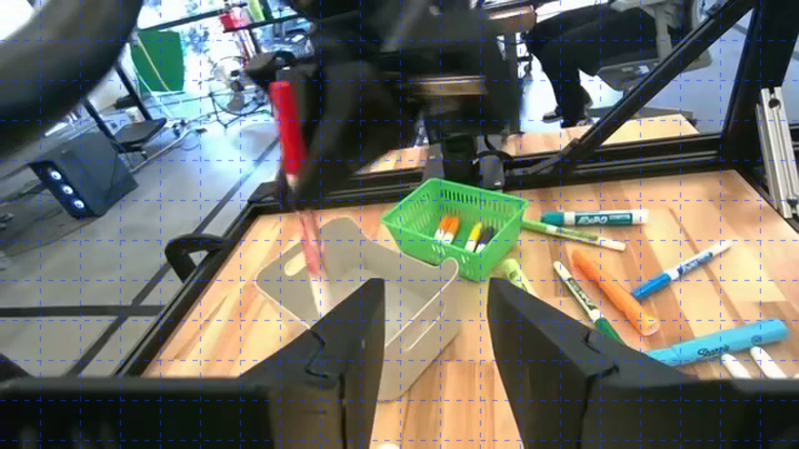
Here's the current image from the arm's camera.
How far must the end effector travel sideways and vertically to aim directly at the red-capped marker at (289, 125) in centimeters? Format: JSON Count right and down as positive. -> {"right_cm": -6.9, "down_cm": -3.5}
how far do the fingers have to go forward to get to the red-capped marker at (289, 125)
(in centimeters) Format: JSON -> {"result_cm": 11.6}
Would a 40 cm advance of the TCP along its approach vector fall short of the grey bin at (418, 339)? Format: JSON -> {"result": false}
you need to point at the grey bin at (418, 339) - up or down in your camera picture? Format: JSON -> {"result": "down"}
